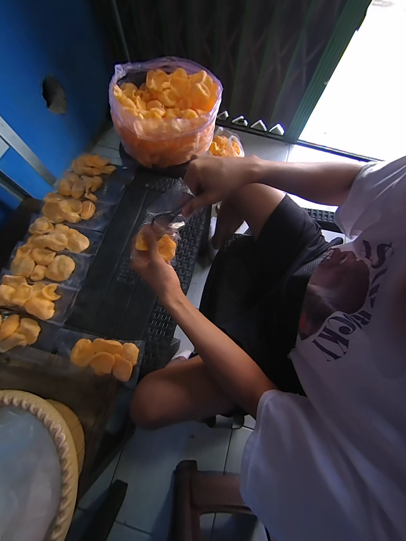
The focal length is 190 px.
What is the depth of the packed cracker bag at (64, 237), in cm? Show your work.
Opposite edges: (28, 229), (99, 246)
Real span: about 19.3 cm
Span in pixels = sqrt((99 - 28)^2 + (246 - 229)^2) = 73 px
Distance from the camera = focal length * real span / span in pixels = 190 * 19.3 / 73 = 50.2 cm
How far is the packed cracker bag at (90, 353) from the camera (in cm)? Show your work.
Opposite edges: (53, 345), (136, 365)
Real span: about 19.2 cm
Span in pixels = sqrt((136 - 53)^2 + (365 - 345)^2) = 85 px
Distance from the camera = focal length * real span / span in pixels = 190 * 19.2 / 85 = 42.9 cm
